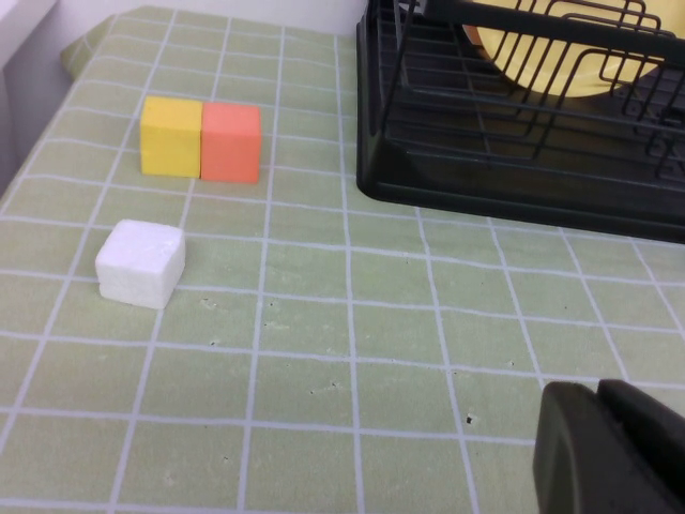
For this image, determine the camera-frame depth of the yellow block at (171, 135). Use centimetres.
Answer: That's 39.9 cm.
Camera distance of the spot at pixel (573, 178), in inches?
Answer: 17.0 in from the camera.
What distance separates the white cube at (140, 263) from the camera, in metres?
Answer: Around 0.319 m.
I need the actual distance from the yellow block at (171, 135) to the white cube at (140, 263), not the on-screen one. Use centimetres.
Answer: Estimated: 11.4 cm.
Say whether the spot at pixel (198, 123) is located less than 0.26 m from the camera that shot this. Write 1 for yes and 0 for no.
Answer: 0
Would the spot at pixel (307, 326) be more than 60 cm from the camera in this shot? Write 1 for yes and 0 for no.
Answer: 0
